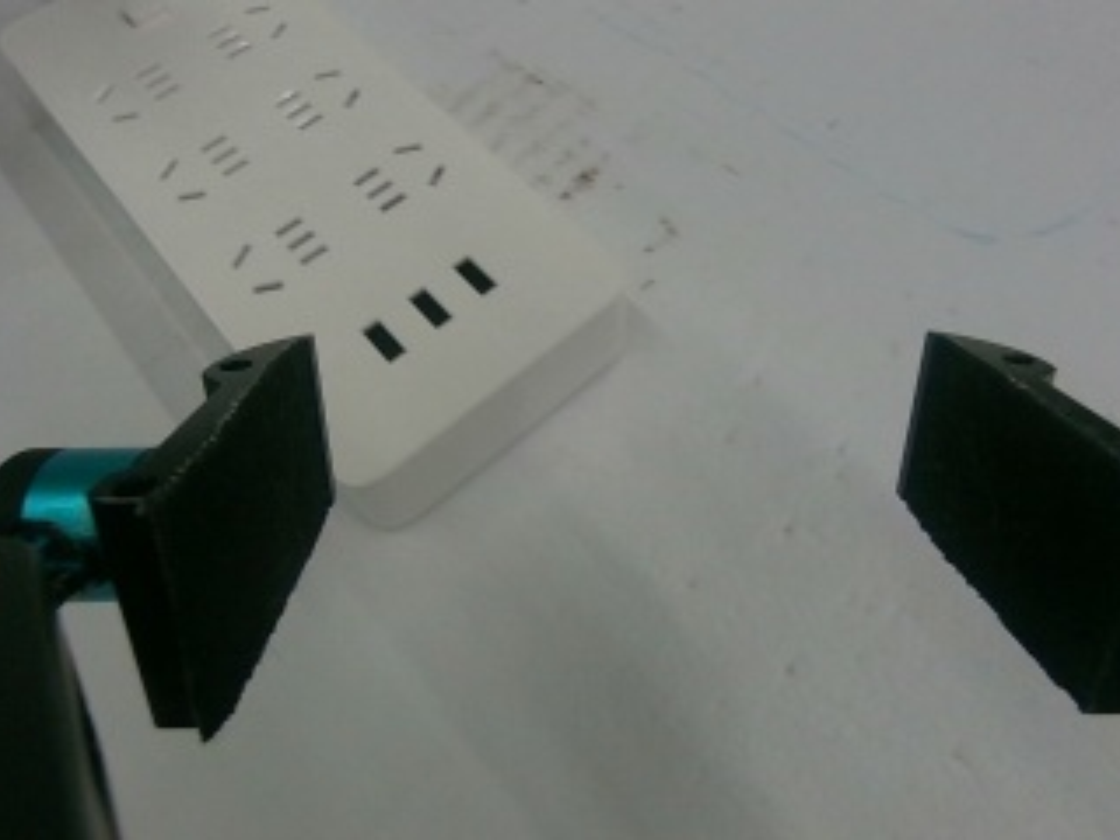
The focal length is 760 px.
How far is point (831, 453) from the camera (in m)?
0.19
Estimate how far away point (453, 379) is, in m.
0.18
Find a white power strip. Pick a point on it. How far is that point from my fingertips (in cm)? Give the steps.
Where the fingertips would meet: at (615, 463), depth ≈ 11.2 cm
White power strip: at (337, 222), depth ≈ 19.9 cm
Forward = object depth − fingertip depth = 19.9 − 11.2 = 8.7 cm
Right of the fingertips ≈ -6.6 cm
Down from the fingertips ≈ -5.8 cm
Distance = √(forward² + right² + down²) = √(8.7² + (-6.6)² + (-5.8)²) = 12.4 cm
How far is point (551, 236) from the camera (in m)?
0.19
